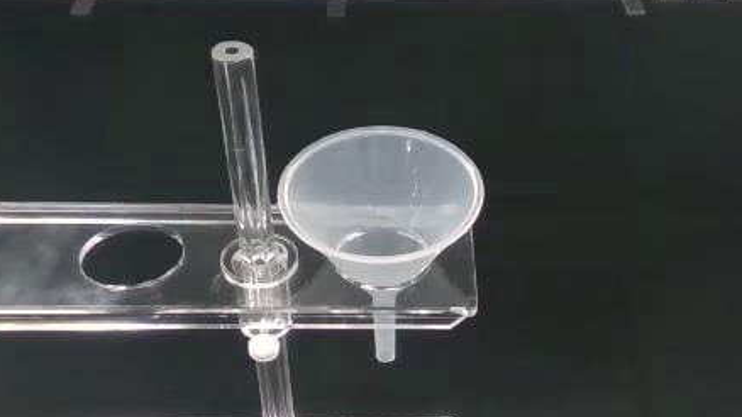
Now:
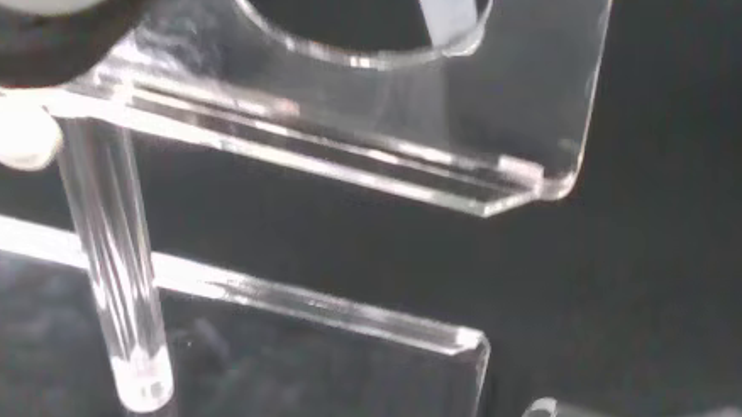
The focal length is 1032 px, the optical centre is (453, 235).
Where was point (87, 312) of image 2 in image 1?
out of view
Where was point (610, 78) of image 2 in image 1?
[501, 274]
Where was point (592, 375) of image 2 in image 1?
out of view
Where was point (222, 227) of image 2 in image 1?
[302, 397]
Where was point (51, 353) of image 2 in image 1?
out of view
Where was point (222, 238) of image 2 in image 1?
[303, 403]
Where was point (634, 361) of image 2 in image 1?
out of view
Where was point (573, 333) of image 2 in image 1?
out of view
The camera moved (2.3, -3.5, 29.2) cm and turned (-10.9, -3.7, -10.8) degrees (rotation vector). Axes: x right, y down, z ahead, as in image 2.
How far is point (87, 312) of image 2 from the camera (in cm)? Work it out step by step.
Match in image 1: out of view, so can't triangulate
Depth ≈ 33.2 cm
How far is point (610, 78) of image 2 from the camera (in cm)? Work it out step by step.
Match in image 1: (501, 274)
Lens distortion: small
Without the rotation = (501, 274) rotated by (10.9, 3.7, 10.8) degrees = (579, 92)
Shift in x = 579 − 610 = -31 px
Pixels from centre = 579 − 453 = 126 px
Depth = (focal length × move right − pixels from centre × move ahead) / shift = (1032 × 2.3 − 126 × 29.2) / (-31) = (2373.6 − 3679.2) / (-31) = -1305.6 / (-31) = 42.1 cm
